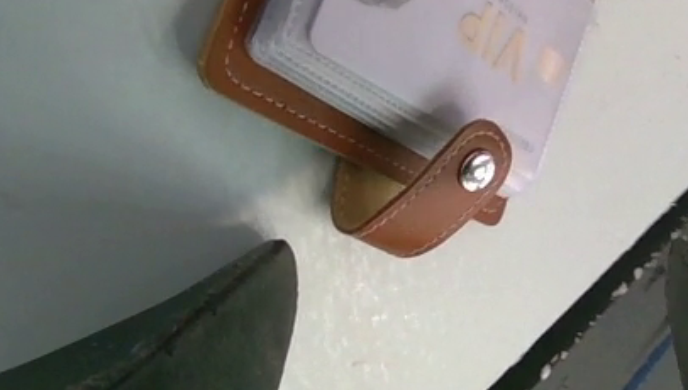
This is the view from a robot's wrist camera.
Query: distance from camera to the spot at pixel (246, 141)? Answer in a sentence.
Result: From the lens, the spot at pixel (246, 141) is about 14 cm away.
Query: Find the distance between the spot at pixel (671, 104) and the spot at pixel (5, 5). Answer in a sentence.
Result: From the spot at pixel (671, 104) to the spot at pixel (5, 5) it is 24 cm.
Query: Could you work out the distance between the spot at pixel (246, 141) and the spot at pixel (0, 114)? Answer in a sentence.
Result: The direct distance between the spot at pixel (246, 141) and the spot at pixel (0, 114) works out to 4 cm.
Query: Which is the more distant of the spot at pixel (671, 104) and the spot at pixel (5, 5)? Answer in a sentence.
Result: Of the pair the spot at pixel (671, 104) and the spot at pixel (5, 5), the one farther out is the spot at pixel (671, 104).
Query: Give me the range from the camera to the spot at pixel (0, 114). Answer in a sentence.
Result: The spot at pixel (0, 114) sits 12 cm from the camera.
Query: How distant is the spot at pixel (248, 33) from the spot at pixel (331, 104)? Answer in a sentence.
Result: The segment joining the spot at pixel (331, 104) and the spot at pixel (248, 33) has a length of 2 cm.
Query: More than 5.8 cm between the camera and the spot at pixel (222, 165)? (yes/no)
Result: Yes
